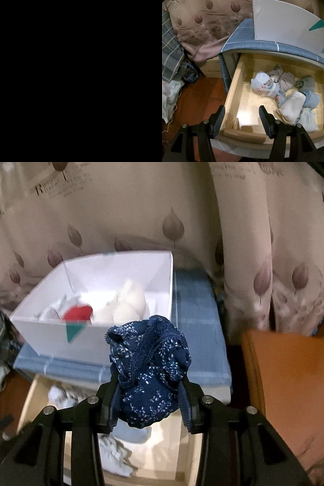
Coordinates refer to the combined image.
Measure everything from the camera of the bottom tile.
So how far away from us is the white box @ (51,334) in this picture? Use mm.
200 millimetres
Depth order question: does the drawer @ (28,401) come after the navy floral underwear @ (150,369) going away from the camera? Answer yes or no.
Yes
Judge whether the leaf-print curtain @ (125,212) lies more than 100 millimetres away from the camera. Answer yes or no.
Yes
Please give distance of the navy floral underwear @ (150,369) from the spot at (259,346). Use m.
0.234 metres
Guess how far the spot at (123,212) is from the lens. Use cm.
30.2 centimetres
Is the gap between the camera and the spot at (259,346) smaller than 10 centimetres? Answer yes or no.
No
